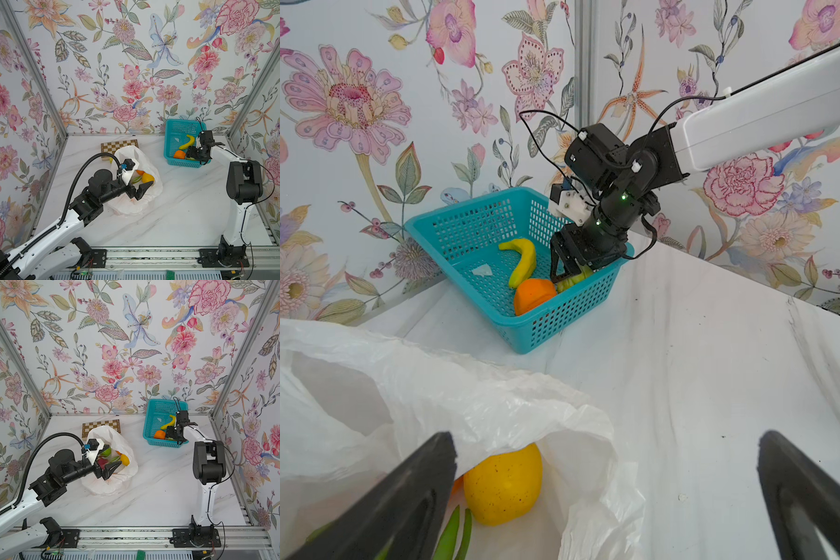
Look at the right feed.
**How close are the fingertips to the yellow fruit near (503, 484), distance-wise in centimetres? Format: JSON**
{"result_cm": 25}

